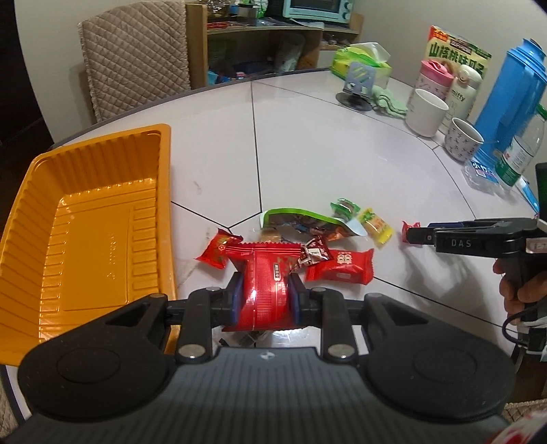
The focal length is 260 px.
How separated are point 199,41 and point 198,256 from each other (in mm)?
876

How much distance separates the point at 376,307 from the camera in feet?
0.276

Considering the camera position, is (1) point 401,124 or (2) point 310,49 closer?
(1) point 401,124

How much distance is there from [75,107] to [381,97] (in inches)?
51.63

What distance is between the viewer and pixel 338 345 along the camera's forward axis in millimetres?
62

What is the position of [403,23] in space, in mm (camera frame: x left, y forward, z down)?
(-663, 837, -936)

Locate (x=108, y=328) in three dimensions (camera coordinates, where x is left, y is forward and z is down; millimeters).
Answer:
(49, 62, 35)

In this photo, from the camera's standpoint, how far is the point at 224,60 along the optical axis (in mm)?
1168

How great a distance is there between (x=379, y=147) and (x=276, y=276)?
0.366 meters

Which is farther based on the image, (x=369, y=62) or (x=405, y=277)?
(x=369, y=62)

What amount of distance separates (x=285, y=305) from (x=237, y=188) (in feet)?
0.696

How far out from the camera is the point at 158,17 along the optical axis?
27.26 inches

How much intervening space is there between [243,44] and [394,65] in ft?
2.693

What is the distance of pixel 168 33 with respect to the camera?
762 millimetres

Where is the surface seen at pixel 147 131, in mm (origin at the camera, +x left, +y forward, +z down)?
(147, 278, -104)

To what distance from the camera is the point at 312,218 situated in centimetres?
25.9

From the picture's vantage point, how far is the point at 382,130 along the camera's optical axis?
1.484 feet

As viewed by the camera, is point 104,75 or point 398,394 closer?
point 398,394

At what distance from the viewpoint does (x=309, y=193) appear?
326 millimetres

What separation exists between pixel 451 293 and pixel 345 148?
27.8 centimetres

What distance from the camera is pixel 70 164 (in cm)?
26.2

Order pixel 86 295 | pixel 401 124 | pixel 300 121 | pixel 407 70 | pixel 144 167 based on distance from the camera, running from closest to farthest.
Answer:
1. pixel 86 295
2. pixel 144 167
3. pixel 300 121
4. pixel 401 124
5. pixel 407 70

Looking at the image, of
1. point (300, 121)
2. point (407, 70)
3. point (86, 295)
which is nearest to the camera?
point (86, 295)
